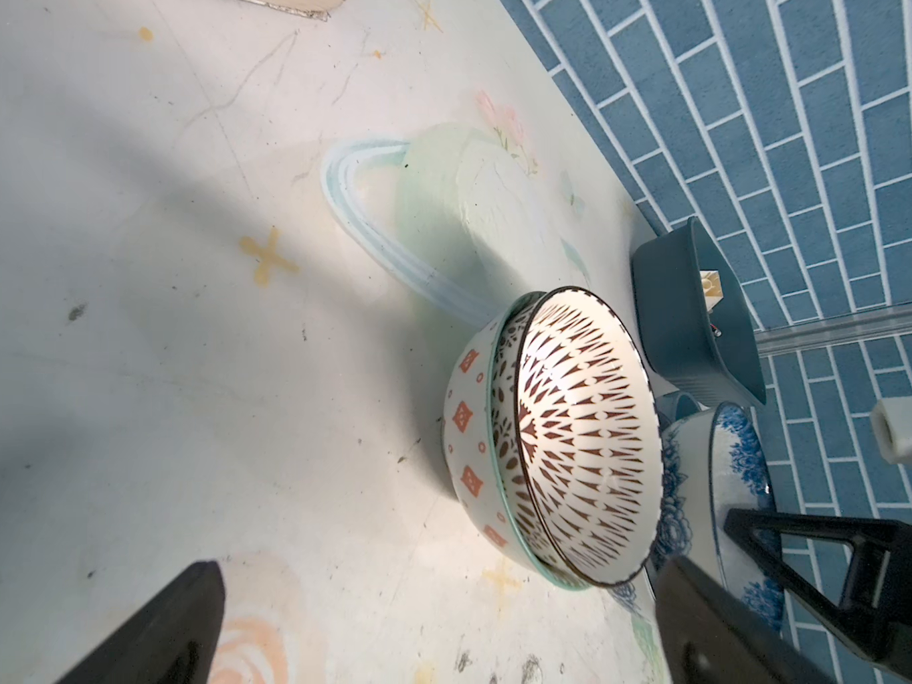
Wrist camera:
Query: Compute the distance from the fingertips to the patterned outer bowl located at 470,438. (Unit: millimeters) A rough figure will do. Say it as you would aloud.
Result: seventy-four millimetres
